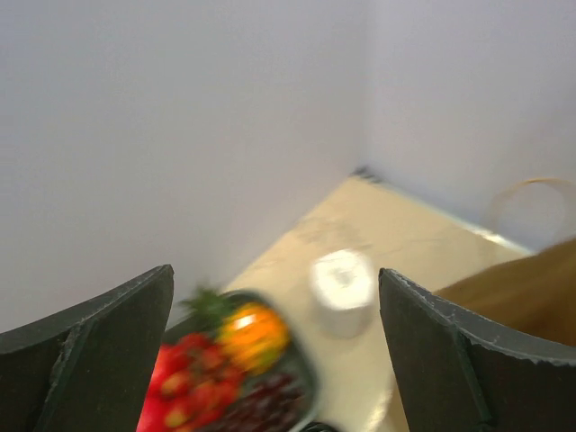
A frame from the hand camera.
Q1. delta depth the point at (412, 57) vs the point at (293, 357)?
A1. Around 106 mm.

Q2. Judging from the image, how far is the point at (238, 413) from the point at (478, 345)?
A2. Around 511 mm.

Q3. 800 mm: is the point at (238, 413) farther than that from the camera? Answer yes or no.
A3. No.

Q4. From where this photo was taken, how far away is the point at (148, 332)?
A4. Around 122 mm.

